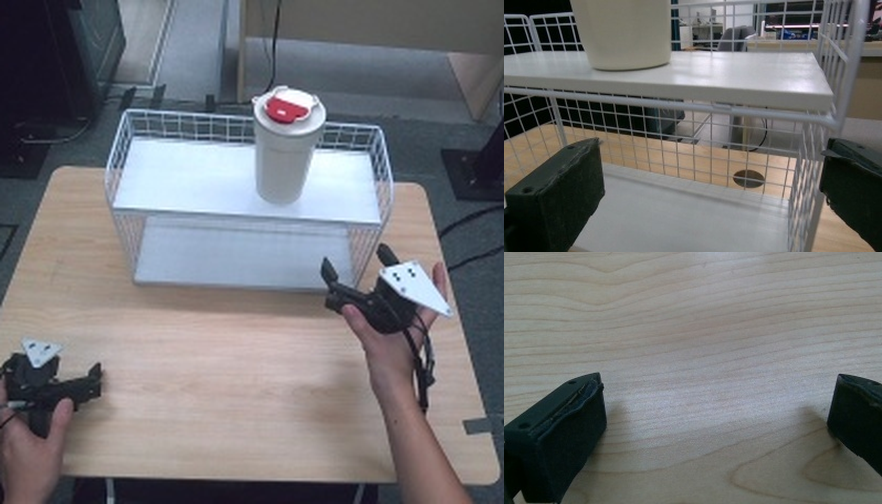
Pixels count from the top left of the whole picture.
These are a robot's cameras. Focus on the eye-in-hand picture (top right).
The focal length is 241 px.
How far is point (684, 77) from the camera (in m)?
0.157
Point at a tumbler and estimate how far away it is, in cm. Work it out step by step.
Location: (625, 33)
Endpoints: (579, 35), (670, 35)
Size in pixels = 670 - 579 = 91 px
Physical size ≈ 6.7 cm
Depth = focal length * physical size / size in pixels = 241 * 6.7 / 91 = 17.7 cm
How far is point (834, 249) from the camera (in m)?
0.261
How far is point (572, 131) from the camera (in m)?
0.586
